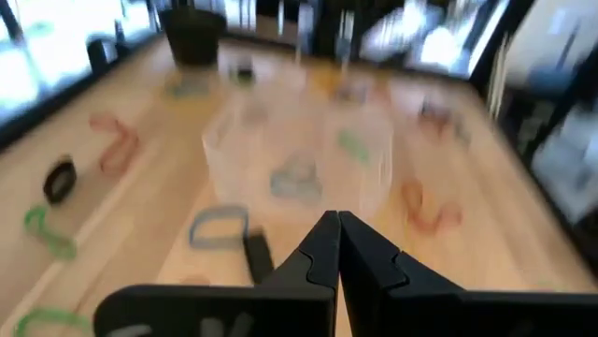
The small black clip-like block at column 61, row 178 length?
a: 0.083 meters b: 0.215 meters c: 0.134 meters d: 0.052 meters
d
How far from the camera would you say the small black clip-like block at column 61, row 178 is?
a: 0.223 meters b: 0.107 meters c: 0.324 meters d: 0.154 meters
c
